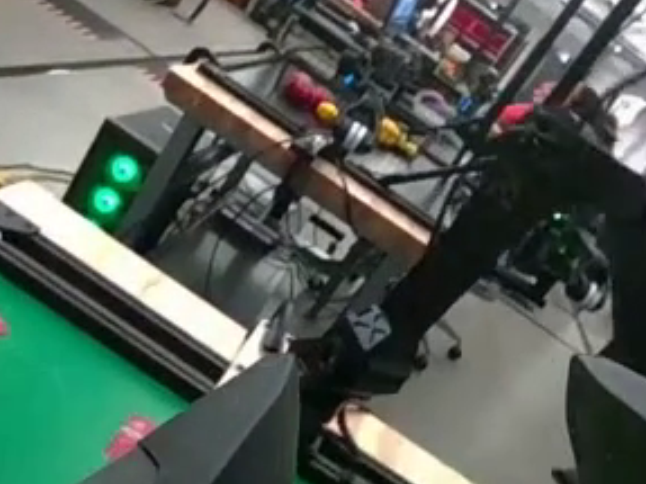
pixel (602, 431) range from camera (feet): 0.3
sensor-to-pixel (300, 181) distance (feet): 5.5
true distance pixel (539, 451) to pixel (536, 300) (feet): 5.4
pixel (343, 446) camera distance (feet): 2.4
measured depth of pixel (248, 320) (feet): 8.1
